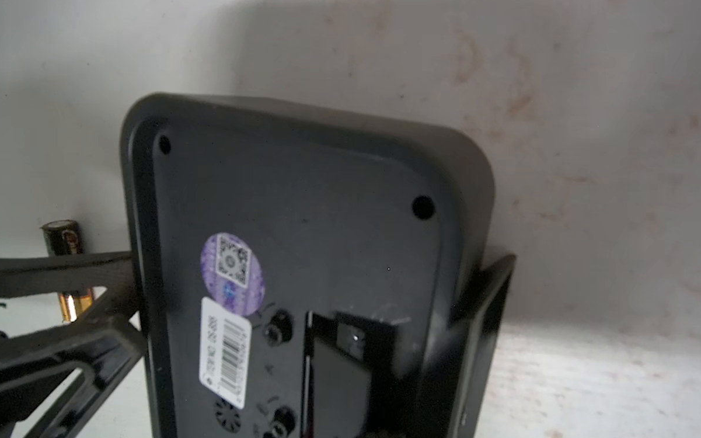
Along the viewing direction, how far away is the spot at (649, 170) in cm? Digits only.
9.0

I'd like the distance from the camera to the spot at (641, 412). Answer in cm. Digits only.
10.2

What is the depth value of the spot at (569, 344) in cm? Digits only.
10.7

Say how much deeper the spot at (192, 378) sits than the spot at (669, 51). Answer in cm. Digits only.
4.3

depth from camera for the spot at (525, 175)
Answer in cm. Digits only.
10.2

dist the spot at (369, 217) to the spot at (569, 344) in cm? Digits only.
7.1

